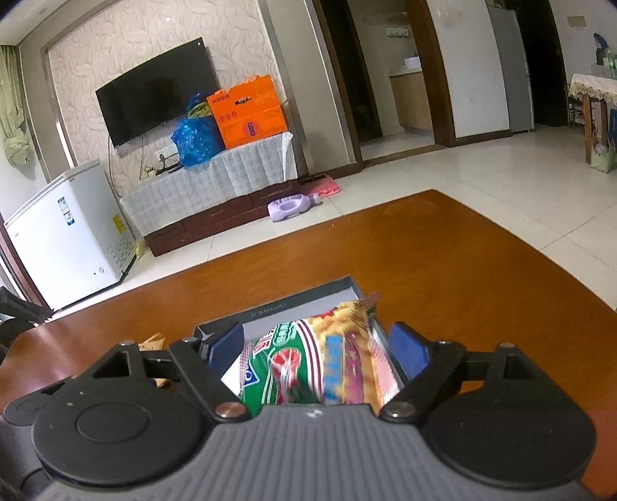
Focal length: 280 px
From the viewpoint of this shot, is point (450, 168) under 1 meter away?
No

How far is point (522, 210) from me, looking through this camera? Reply in plain English.
Looks like 1.17 meters.

Is point (401, 143) less than 2 meters out from the lens?
No

